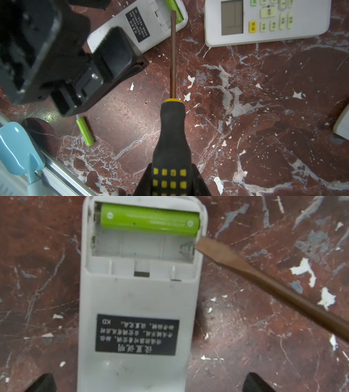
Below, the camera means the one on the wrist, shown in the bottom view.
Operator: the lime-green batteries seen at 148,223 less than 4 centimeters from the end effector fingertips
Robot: Nope.
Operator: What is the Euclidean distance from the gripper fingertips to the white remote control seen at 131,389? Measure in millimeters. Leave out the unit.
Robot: 15
